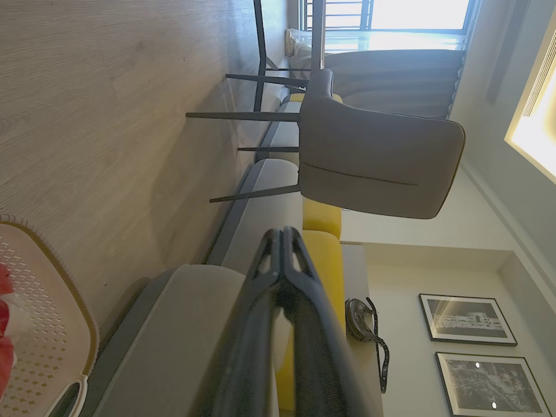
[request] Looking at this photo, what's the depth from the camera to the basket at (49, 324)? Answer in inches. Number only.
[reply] 17.3
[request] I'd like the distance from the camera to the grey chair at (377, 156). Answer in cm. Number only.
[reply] 94.7
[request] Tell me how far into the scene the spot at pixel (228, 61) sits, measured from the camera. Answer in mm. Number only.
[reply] 1397
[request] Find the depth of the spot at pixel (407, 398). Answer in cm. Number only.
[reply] 200.2
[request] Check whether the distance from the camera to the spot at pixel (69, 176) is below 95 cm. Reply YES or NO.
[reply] YES
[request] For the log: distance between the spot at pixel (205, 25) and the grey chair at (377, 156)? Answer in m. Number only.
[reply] 0.867
